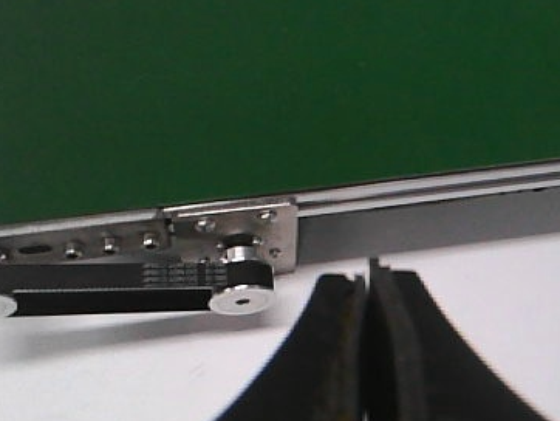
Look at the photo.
Operator: From this vantage point, how far off is the point at (551,322)?
1) 34.2 cm 2) 19.8 cm
Robot: 1)
Operator: From where this photo was taken, how far away is the point at (286,174)?
1) 30.6 cm 2) 16.9 cm
Robot: 1)
Operator: Find the depth of the point at (325,36).
1) 71.1 cm 2) 16.2 cm 3) 34.0 cm
Robot: 3)
Operator: I'd like the distance from the camera to the point at (56,79).
1) 118.2 cm 2) 62.7 cm 3) 17.7 cm 4) 33.3 cm
Robot: 4)
Operator: How much is the distance from the point at (286,174) to the point at (56,79)?
1) 22.8 cm 2) 5.2 cm 3) 10.9 cm 4) 47.8 cm
Robot: 3)
